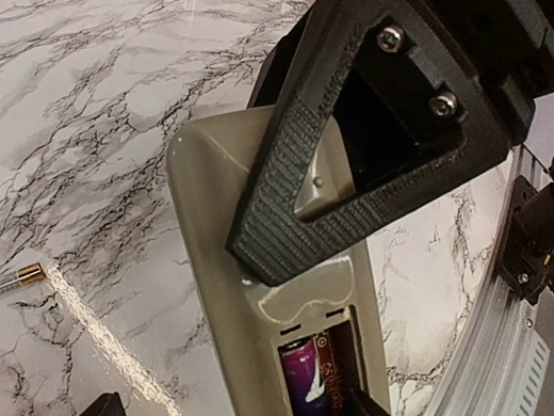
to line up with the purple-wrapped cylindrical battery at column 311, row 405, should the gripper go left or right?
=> right
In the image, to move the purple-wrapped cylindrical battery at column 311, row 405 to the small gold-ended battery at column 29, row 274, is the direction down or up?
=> up
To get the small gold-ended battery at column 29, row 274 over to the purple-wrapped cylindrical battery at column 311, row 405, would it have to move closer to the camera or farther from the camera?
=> closer
